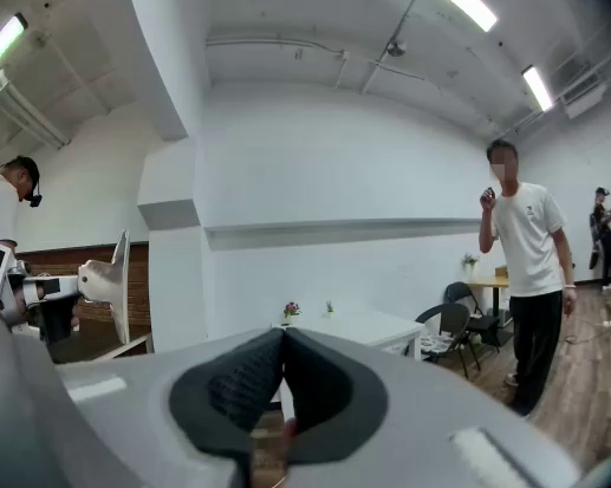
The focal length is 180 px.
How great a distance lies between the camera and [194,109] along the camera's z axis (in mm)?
1046

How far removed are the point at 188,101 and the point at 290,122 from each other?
86.6 centimetres

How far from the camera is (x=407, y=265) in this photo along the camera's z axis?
5.254 feet

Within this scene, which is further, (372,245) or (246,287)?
(372,245)

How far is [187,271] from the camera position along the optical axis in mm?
1011

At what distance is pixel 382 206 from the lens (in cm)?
145.0

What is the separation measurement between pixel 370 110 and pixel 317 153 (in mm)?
1005

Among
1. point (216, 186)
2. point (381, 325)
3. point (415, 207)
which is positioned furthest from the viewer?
point (415, 207)

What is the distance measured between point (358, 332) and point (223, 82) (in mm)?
2522

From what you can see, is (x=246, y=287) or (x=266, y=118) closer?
(x=246, y=287)

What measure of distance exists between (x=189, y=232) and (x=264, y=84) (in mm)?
1690

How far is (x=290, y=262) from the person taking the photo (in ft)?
4.473

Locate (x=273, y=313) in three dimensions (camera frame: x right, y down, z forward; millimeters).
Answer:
(-232, 525, 1275)

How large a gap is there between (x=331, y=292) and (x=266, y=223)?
0.734 meters

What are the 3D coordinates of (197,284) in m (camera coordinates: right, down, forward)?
(-0.687, 0.265, 1.014)

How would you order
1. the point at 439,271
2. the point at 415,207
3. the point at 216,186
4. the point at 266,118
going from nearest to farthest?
the point at 216,186, the point at 266,118, the point at 415,207, the point at 439,271

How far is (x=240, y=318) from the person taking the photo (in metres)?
1.216

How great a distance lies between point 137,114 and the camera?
112.1cm

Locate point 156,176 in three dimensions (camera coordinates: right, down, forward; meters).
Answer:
(-0.989, -0.455, 0.914)

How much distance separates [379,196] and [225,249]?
1.340 meters

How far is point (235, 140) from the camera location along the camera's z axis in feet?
4.170

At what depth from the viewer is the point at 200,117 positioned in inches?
47.36

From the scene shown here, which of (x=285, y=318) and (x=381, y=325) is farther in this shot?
(x=285, y=318)
